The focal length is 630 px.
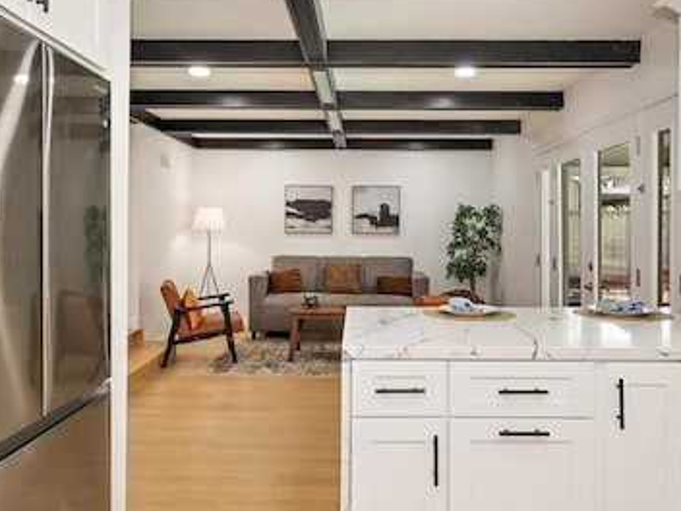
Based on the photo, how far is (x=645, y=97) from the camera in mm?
3579

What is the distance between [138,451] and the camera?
12.1 feet

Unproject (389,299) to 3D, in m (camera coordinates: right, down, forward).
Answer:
(0.58, 0.50, 7.29)

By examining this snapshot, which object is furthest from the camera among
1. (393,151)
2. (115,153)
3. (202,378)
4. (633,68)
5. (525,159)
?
(393,151)

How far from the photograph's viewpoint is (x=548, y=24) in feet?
11.4

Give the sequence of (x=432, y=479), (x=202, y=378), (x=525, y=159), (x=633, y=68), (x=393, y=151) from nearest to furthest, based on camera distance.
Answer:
1. (x=432, y=479)
2. (x=633, y=68)
3. (x=202, y=378)
4. (x=525, y=159)
5. (x=393, y=151)

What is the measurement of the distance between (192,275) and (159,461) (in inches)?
185

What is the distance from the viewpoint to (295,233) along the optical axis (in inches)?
324

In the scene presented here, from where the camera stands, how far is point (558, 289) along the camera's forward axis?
18.3ft

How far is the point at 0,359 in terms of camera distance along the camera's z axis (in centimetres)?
153

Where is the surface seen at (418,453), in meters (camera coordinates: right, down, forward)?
(0.25, 0.62, 1.99)

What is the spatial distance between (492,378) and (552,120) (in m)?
4.12

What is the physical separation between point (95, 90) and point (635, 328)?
2092 mm

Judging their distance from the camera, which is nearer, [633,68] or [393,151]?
[633,68]

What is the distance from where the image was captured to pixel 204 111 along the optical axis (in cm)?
580

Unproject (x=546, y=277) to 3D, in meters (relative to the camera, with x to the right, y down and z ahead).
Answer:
(1.94, 0.21, 5.86)

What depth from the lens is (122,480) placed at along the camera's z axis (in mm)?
2526

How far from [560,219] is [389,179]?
118 inches

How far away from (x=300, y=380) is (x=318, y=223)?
3168 mm

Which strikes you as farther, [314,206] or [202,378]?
[314,206]

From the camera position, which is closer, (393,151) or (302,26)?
(302,26)

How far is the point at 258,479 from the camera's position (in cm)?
327

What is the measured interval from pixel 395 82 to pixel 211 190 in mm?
3932
